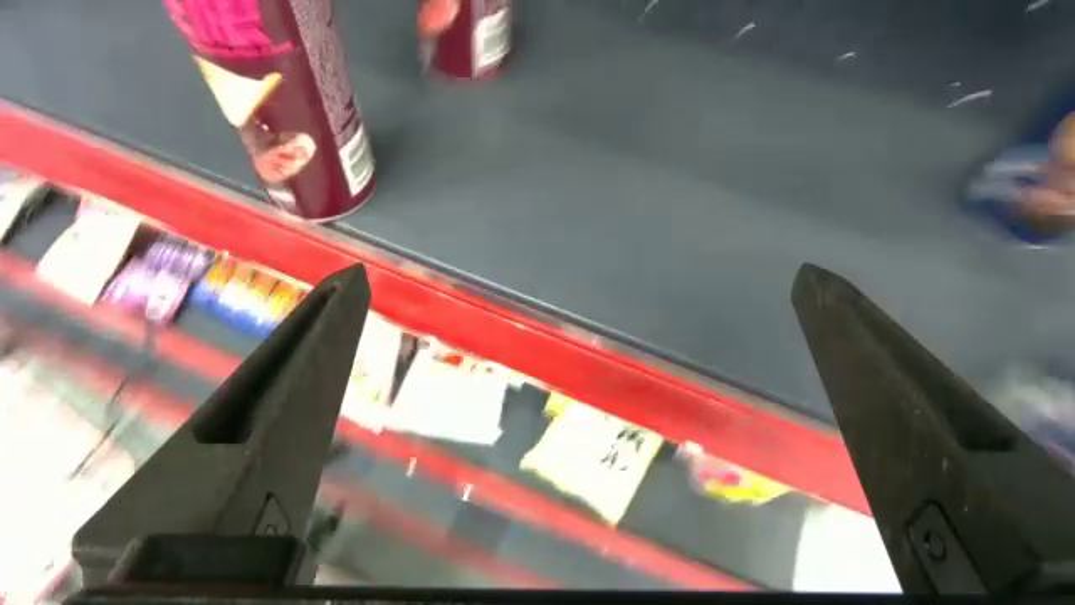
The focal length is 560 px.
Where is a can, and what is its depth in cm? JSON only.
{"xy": [266, 49], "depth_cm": 23.0}
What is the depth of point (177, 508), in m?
0.069
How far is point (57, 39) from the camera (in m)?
0.430
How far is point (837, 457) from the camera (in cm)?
28.3
